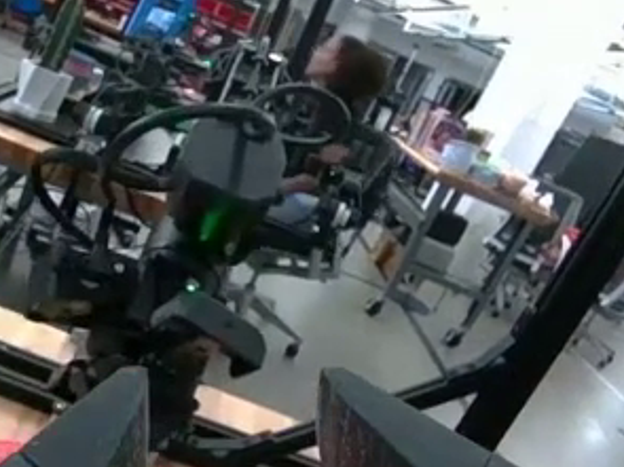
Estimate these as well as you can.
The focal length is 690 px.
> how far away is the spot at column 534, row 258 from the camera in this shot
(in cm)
550.9 centimetres.
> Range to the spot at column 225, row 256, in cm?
43.1 centimetres.
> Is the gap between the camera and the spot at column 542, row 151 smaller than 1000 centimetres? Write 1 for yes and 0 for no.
1
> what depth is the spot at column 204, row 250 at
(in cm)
42.4 centimetres.
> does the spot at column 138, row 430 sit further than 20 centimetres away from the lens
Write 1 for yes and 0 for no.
0
